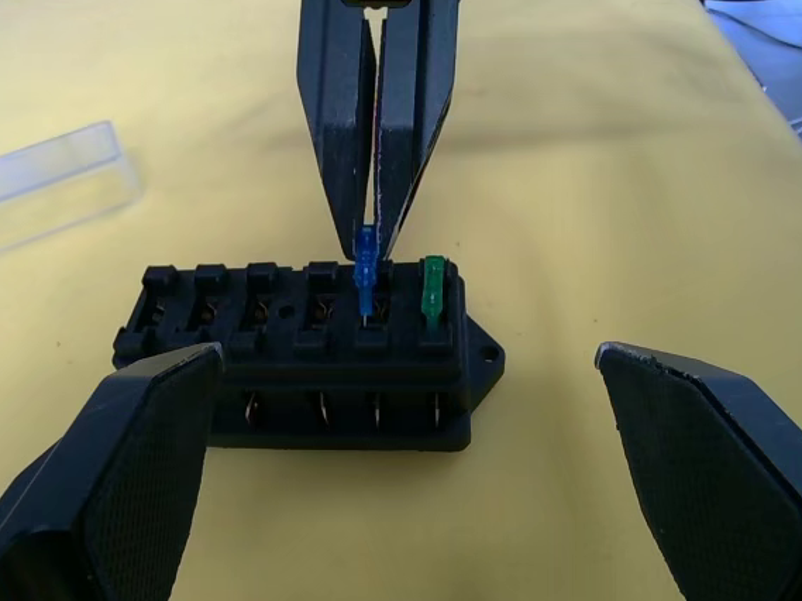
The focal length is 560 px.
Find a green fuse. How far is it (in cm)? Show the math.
Position in the image: (433, 287)
Endpoints: (431, 327), (434, 256)
Apparent span = √((434 − 431)² + (327 − 256)²) = 71 px
Physical span ≈ 1.8 cm
Depth = focal length × physical span / apparent span = 560 × 1.8 / 71 = 14.2 cm
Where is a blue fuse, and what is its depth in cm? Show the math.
Position in the image: (367, 281)
Endpoints: (362, 319), (368, 225)
Apparent span = √((368 − 362)² + (319 − 225)²) = 94 px
Physical span ≈ 2.3 cm
Depth = focal length × physical span / apparent span = 560 × 2.3 / 94 = 13.7 cm
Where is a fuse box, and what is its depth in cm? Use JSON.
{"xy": [309, 363], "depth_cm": 13.4}
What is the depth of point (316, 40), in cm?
12.7
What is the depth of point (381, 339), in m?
0.130
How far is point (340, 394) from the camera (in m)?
0.137
